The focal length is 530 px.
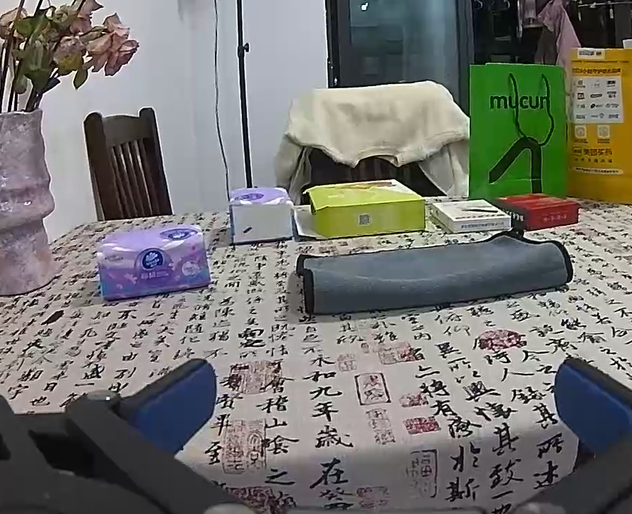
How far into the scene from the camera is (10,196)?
0.62 m

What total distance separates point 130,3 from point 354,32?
1.25 m

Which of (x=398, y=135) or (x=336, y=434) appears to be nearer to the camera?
(x=336, y=434)

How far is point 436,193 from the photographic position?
180.0 centimetres

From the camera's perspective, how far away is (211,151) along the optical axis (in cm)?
213.1

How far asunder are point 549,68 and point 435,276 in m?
0.59

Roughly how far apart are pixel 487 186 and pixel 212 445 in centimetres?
76.2

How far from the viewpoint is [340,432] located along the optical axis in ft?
1.14

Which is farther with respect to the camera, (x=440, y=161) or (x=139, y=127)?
(x=440, y=161)

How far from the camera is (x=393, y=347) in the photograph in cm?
45.7

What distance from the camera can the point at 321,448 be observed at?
32.9 centimetres

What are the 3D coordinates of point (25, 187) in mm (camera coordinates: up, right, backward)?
(87, -391, -632)

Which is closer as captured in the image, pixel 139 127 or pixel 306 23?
pixel 139 127

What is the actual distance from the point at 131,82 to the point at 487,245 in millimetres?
1197

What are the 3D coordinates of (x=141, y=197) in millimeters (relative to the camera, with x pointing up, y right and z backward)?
(158, -481, -1403)

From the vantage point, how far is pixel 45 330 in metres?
0.54

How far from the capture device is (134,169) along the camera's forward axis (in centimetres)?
136.0
